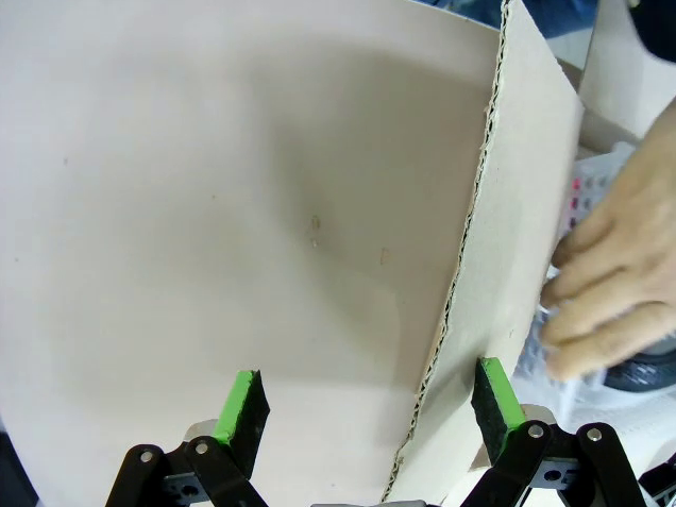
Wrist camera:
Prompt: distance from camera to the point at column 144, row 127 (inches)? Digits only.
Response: 9.0

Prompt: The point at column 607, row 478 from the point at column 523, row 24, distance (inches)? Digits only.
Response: 5.2

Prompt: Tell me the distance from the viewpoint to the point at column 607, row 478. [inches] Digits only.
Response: 2.6

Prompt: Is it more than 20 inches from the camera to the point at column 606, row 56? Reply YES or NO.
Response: NO

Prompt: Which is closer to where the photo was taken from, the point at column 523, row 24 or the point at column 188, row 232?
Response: point at column 523, row 24

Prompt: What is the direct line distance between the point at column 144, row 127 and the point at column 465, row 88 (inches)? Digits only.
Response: 8.9

